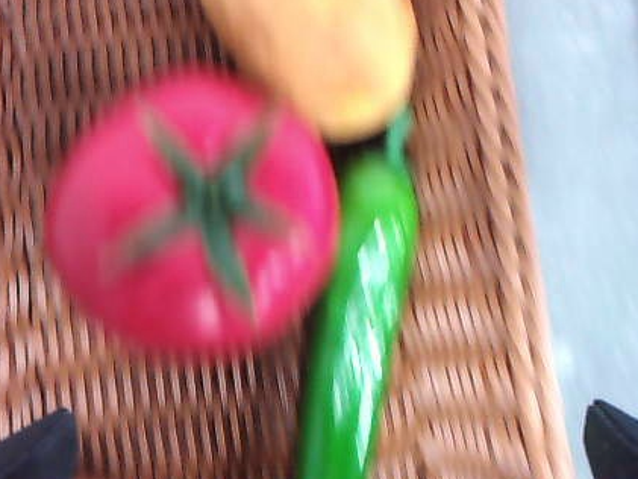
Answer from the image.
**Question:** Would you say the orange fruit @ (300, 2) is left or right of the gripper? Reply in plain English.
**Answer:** To center on the orange fruit @ (300, 2), the arm must translate left.

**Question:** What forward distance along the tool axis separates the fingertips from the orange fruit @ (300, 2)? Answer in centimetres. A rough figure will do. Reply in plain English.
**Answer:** The forward offset of the orange fruit @ (300, 2) from the gripper's fingertips along the gripper's axis is 11 centimetres.

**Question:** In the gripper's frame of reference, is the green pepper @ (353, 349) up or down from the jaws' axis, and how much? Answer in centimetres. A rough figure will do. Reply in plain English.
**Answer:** The gripper's vertical error to the green pepper @ (353, 349), expressed in its own frame, is 4 centimetres down.

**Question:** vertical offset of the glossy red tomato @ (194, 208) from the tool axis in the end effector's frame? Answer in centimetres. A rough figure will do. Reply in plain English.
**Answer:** The up/down offset of the glossy red tomato @ (194, 208) from the tool axis, in gripper coordinates, is 2 centimetres up.

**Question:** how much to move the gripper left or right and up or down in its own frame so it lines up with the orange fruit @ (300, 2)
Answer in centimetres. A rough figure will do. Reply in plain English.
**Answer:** Aligning the claw with the orange fruit @ (300, 2) in the gripper's own frame takes 1 centimetre left and 7 centimetres up.

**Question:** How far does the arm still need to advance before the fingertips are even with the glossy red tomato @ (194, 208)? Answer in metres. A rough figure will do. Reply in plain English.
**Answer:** Along where the gripper points, the separation between its tips and the glossy red tomato @ (194, 208) is 0.07 metres.

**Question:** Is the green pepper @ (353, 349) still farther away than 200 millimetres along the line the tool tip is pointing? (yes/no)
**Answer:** no

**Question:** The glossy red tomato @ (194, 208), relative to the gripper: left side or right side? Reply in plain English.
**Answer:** To line up with the glossy red tomato @ (194, 208), the gripper must shift left.

